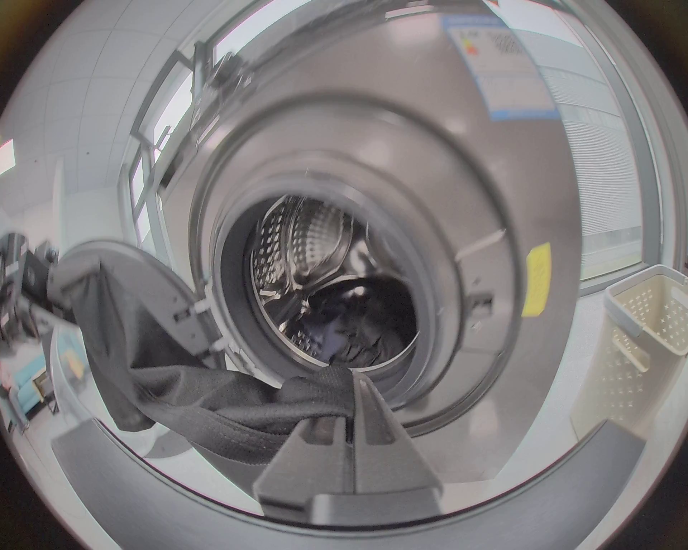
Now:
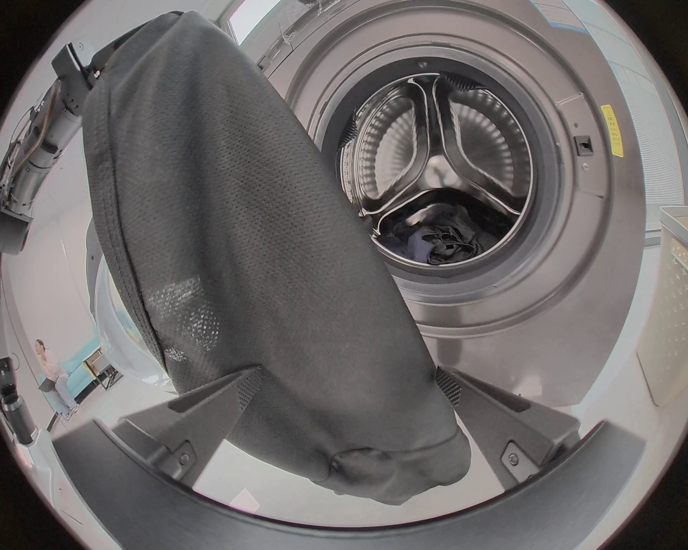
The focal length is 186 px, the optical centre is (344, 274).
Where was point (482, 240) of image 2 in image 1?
[388, 344]
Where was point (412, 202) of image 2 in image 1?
[340, 283]
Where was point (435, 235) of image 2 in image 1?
[344, 331]
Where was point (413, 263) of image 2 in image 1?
[316, 363]
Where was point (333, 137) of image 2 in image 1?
[235, 247]
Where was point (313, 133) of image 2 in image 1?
[213, 249]
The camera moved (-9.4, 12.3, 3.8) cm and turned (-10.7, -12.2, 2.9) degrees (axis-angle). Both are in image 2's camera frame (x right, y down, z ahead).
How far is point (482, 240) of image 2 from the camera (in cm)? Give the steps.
In image 1: (388, 344)
Lens distortion: too large to triangulate
Depth ≈ 28.7 cm
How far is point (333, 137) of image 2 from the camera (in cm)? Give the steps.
In image 1: (235, 247)
Lens distortion: too large to triangulate
Depth ≈ 23.4 cm
